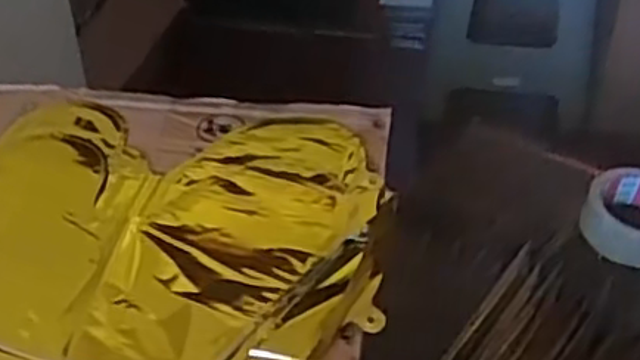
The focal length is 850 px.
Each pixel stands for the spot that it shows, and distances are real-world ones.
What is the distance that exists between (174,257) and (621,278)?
526mm

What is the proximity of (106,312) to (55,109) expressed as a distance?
0.753 ft

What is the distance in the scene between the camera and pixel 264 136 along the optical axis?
2.095 ft

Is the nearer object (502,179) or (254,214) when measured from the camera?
(254,214)

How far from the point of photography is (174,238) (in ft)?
1.778

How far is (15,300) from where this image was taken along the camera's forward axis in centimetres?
51.0

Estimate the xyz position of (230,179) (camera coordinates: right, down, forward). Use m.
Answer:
(-0.063, 0.000, 0.596)

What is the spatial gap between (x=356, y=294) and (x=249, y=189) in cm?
12.7

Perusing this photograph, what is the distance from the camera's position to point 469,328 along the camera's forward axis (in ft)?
2.577

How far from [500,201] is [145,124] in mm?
446

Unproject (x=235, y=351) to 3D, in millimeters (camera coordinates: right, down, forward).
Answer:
(-47, 95, 470)

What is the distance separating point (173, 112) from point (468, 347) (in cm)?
33.5

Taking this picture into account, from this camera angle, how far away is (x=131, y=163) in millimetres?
619

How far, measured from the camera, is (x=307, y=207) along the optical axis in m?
0.578

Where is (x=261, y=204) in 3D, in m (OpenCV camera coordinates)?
(-0.040, 0.017, 0.582)

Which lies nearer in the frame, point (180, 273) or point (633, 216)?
point (180, 273)

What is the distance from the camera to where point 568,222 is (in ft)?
3.107

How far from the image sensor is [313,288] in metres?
0.522

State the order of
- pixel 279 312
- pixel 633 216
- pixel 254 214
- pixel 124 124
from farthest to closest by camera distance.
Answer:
pixel 633 216
pixel 124 124
pixel 254 214
pixel 279 312

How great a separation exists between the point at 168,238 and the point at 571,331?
433 millimetres

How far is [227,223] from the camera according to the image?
56.4cm

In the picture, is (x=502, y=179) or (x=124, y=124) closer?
(x=124, y=124)

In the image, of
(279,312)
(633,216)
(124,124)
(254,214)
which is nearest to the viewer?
(279,312)
